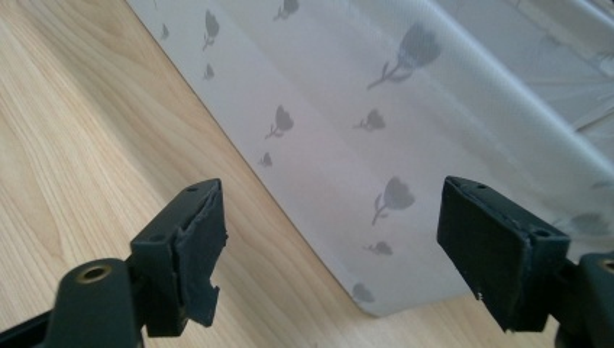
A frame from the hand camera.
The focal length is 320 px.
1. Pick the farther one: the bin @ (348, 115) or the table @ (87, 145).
The table is the farther one.
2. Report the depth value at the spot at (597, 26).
Somewhere near 11 inches.
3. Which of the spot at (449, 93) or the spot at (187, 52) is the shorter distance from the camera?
The spot at (449, 93), by the look of it.
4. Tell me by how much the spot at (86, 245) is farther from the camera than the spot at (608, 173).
My estimate is 4 inches.
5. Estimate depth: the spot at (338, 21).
It's roughly 6 inches from the lens.
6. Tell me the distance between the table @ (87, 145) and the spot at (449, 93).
About 10 inches apart.
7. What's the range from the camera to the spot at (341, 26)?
Somewhere near 6 inches.
